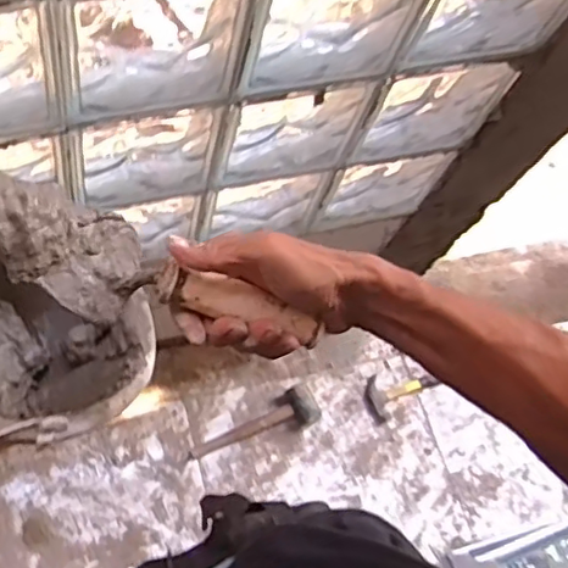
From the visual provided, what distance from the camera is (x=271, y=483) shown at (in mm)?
1455

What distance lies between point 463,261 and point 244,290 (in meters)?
1.48

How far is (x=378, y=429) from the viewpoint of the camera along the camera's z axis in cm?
155.3

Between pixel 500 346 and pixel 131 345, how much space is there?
291mm

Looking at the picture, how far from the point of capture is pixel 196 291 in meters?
0.45

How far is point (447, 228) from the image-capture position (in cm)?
131.2

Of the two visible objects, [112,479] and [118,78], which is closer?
[118,78]

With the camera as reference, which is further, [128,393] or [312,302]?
[128,393]

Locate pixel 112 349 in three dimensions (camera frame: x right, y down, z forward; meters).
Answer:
(-0.153, 0.059, 0.605)

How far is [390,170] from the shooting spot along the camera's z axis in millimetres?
1089

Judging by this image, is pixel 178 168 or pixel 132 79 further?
pixel 178 168

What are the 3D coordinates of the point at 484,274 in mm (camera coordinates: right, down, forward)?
(469, -24, 1853)

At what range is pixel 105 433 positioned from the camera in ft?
4.62

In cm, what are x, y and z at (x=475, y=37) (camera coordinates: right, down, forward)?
(20.9, -28.1, 85.2)

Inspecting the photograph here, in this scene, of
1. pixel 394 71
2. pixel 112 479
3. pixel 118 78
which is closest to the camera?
pixel 118 78

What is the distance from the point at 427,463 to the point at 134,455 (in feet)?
1.98

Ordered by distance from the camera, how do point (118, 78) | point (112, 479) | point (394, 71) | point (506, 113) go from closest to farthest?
point (118, 78) < point (394, 71) < point (506, 113) < point (112, 479)

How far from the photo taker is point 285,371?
1563 millimetres

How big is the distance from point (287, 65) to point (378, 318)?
0.43 metres

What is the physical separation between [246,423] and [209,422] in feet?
0.26

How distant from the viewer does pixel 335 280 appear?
44.3cm

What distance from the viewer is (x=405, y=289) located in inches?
17.83

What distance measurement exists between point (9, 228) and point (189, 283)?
4.79 inches
